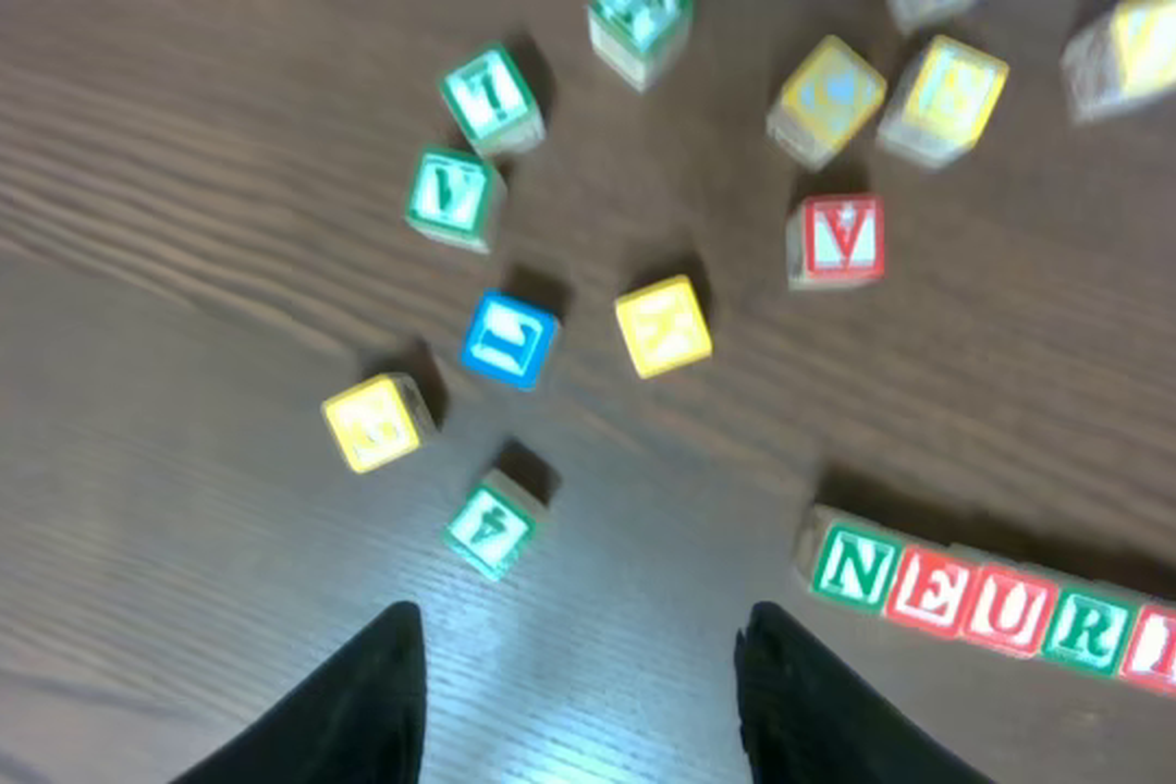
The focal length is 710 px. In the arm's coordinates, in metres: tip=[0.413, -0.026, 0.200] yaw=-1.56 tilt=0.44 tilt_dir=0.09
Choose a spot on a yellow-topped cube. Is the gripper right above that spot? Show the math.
Yellow-topped cube: pixel (660, 312)
Where the gripper would land: (589, 460)
Offset right in the picture: about 0.028 m
Offset up in the picture: about 0.062 m
Picture right, in the arm's axes = (cos(yaw), sin(yaw)) = (cos(-1.56), sin(-1.56)) = (0.011, -1.000)
Picture up, in the arm's axes = (-sin(yaw), cos(yaw)) = (1.000, 0.011)
Move = offset right * picture right + offset up * picture up = 0.028 * (0.011, -1.000) + 0.062 * (1.000, 0.011) = (0.062, -0.027) m
New position = tip + move = (0.413, -0.026) + (0.062, -0.027) = (0.475, -0.053) m
Distance to move = sqrt(0.062^2 + (-0.027)^2) = 0.068 m
Lined up (within 0.02 m)? 0.068 >= 0.02, so no
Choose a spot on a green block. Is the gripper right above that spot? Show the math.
Green block: pixel (1089, 621)
Where the gripper would land: (589, 460)
Offset right in the picture: about 0.192 m
Offset up in the picture: about -0.055 m
Picture right, in the arm's axes = (cos(yaw), sin(yaw)) = (cos(-1.56), sin(-1.56)) = (0.011, -1.000)
Picture up, in the arm's axes = (-sin(yaw), cos(yaw)) = (1.000, 0.011)
Move = offset right * picture right + offset up * picture up = 0.192 * (0.011, -1.000) + (-0.055) * (1.000, 0.011) = (-0.053, -0.193) m
New position = tip + move = (0.413, -0.026) + (-0.053, -0.193) = (0.360, -0.219) m
Distance to move = sqrt((-0.053)^2 + (-0.193)^2) = 0.200 m
Lined up (within 0.02 m)? 0.200 >= 0.02, so no
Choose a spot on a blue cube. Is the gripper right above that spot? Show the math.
Blue cube: pixel (515, 327)
Where the gripper would land: (589, 460)
Offset right in the picture: about -0.029 m
Offset up in the picture: about 0.055 m
Picture right, in the arm's axes = (cos(yaw), sin(yaw)) = (cos(-1.56), sin(-1.56)) = (0.011, -1.000)
Picture up, in the arm's axes = (-sin(yaw), cos(yaw)) = (1.000, 0.011)
Move = offset right * picture right + offset up * picture up = -0.029 * (0.011, -1.000) + 0.055 * (1.000, 0.011) = (0.055, 0.030) m
New position = tip + move = (0.413, -0.026) + (0.055, 0.030) = (0.468, 0.004) m
Distance to move = sqrt(0.055^2 + 0.030^2) = 0.063 m
Lined up (within 0.02 m)? 0.063 >= 0.02, so no
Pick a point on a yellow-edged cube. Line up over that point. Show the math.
Yellow-edged cube: pixel (954, 79)
Where the gripper would land: (589, 460)
Offset right in the picture: about 0.136 m
Offset up in the picture: about 0.150 m
Picture right, in the arm's axes = (cos(yaw), sin(yaw)) = (cos(-1.56), sin(-1.56)) = (0.011, -1.000)
Picture up, in the arm's axes = (-sin(yaw), cos(yaw)) = (1.000, 0.011)
Move = offset right * picture right + offset up * picture up = 0.136 * (0.011, -1.000) + 0.150 * (1.000, 0.011) = (0.151, -0.134) m
New position = tip + move = (0.413, -0.026) + (0.151, -0.134) = (0.564, -0.160) m
Distance to move = sqrt(0.151^2 + (-0.134)^2) = 0.202 m
Lined up before moving (within 0.02 m)? 0.202 >= 0.02, so no
